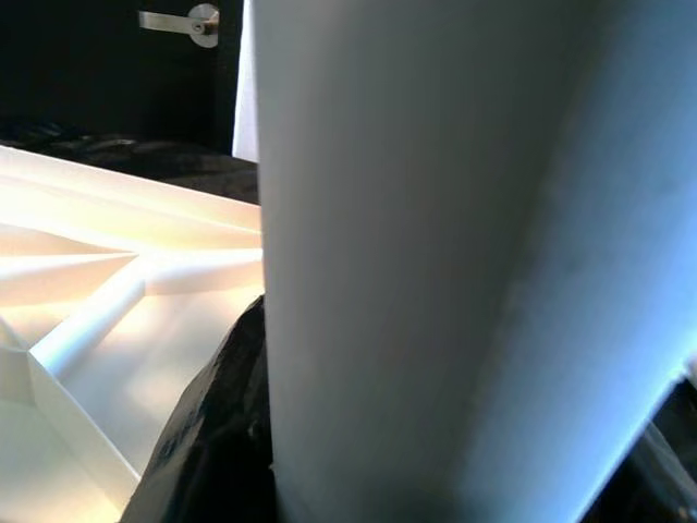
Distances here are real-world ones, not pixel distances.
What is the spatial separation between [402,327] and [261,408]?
0.025 meters

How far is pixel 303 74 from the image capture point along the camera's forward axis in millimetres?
45

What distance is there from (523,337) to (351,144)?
29 millimetres

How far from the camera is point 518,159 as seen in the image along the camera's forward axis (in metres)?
0.043

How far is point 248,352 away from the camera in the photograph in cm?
6.9

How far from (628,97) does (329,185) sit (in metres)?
0.030

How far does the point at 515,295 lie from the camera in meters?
0.048

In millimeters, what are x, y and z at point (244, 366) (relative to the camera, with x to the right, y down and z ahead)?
(-16, 17, 67)

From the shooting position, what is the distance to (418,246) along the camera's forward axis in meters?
0.048

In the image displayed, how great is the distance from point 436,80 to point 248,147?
0.626 metres

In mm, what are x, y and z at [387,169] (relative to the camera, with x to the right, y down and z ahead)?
(4, -9, 45)

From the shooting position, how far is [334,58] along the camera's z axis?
0.141 ft

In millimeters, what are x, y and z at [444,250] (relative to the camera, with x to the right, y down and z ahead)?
(11, -1, 47)

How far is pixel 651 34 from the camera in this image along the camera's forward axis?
0.038 m

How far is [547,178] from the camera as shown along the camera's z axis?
0.043 meters

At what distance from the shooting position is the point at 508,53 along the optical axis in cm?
4.0

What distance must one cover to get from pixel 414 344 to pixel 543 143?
2.6 cm
